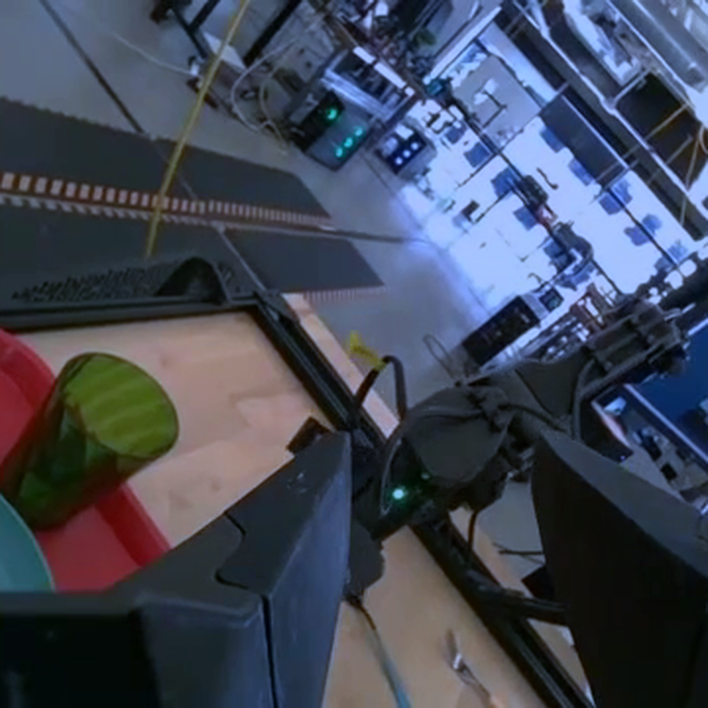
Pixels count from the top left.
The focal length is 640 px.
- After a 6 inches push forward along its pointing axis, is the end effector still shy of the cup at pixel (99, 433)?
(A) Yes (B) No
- (A) Yes
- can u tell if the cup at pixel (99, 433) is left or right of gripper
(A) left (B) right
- (A) left
